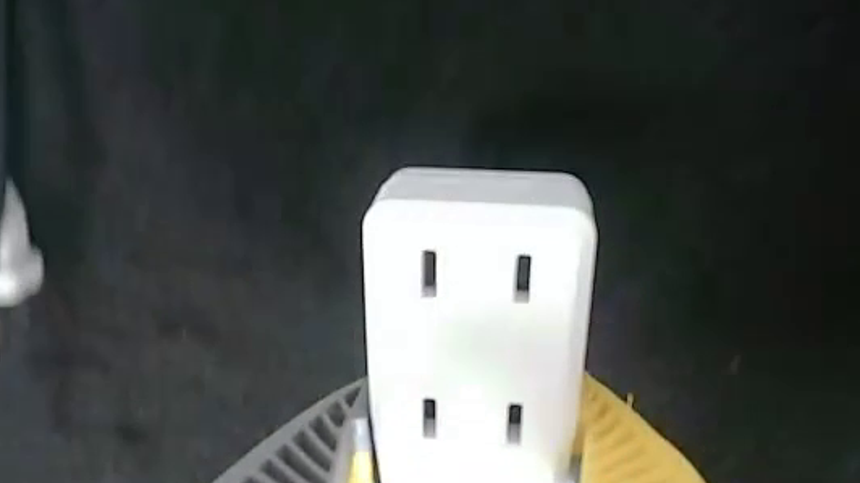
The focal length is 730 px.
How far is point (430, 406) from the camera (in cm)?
11.6
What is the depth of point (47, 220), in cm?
13.6
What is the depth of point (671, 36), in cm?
11.9
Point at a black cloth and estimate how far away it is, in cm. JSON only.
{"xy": [752, 78], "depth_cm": 12.1}
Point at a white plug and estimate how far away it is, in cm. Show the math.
Position in the image: (479, 257)
Edge pixels: (367, 346), (584, 352)
Size in the image = √((584 - 367)² + (352 - 346)²) = 217 px
True size ≈ 3.2 cm
Depth = focal length × true size / size in the image = 730 × 3.2 / 217 = 10.8 cm
